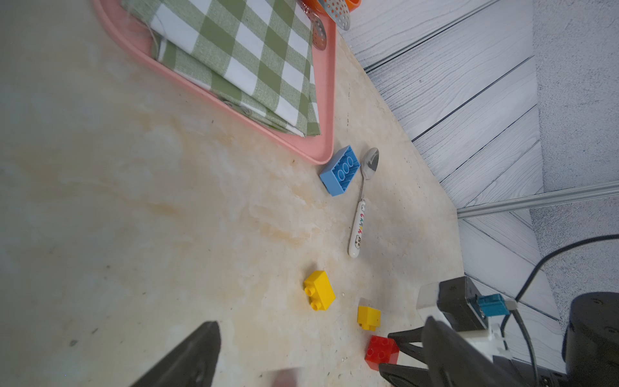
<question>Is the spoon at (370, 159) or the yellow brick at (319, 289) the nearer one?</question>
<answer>The yellow brick</answer>
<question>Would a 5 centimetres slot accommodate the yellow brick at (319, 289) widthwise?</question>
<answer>Yes</answer>
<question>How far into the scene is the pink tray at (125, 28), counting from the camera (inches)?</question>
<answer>Around 5.7 inches</answer>
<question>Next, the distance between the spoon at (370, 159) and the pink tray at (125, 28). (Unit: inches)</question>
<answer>Around 12.0 inches</answer>
